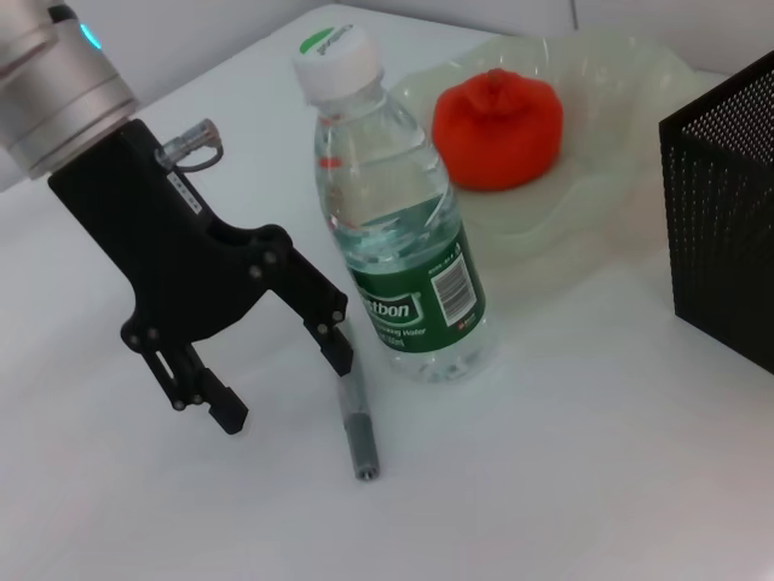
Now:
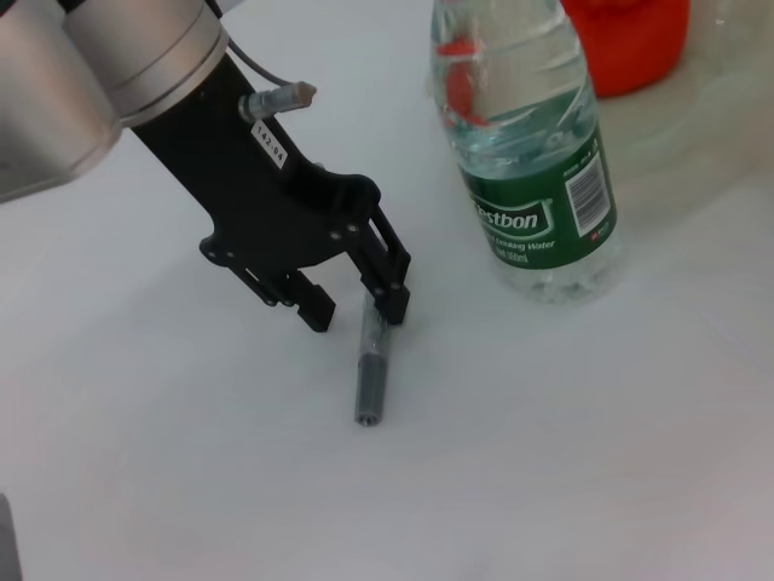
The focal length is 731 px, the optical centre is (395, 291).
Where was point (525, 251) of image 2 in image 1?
[401, 336]
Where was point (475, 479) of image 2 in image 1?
[359, 553]
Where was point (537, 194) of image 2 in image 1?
[407, 288]
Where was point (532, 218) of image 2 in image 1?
[404, 308]
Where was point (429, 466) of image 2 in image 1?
[317, 543]
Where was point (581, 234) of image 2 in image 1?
[448, 323]
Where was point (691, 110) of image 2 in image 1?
[549, 212]
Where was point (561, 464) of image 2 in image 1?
[437, 533]
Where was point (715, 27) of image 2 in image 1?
[569, 140]
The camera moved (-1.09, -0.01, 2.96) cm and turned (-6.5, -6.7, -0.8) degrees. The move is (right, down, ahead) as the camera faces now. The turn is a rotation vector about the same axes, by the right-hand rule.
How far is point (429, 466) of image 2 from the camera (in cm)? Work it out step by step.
Same point in image 1: (317, 543)
Lens distortion: small
Without the rotation = (317, 543) rotated by (6.5, 6.7, 0.8) degrees = (401, 452)
Disparity in x = 401 - 429 = -28 px
Pixels from centre = 401 - 395 = 6 px
Depth = (focal length × move right - pixels from centre × move ahead) / disparity = (731 × (-1.09) - 6 × 2.96) / (-28) = (-796.79 - 17.76) / (-28) = -814.55 / (-28) = 29.1 cm
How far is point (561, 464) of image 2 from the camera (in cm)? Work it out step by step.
Same point in image 1: (437, 533)
Lens distortion: small
Without the rotation = (437, 533) rotated by (6.5, 6.7, 0.8) degrees = (518, 448)
Disparity in x = 518 - 561 = -43 px
Pixels from centre = 518 - 395 = 123 px
Depth = (focal length × move right - pixels from centre × move ahead) / disparity = (731 × (-1.09) - 123 × 2.96) / (-43) = (-796.79 - 364.08) / (-43) = -1160.87 / (-43) = 27.0 cm
